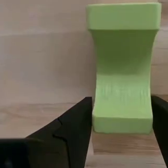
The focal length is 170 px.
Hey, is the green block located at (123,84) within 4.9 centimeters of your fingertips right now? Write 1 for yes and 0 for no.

1

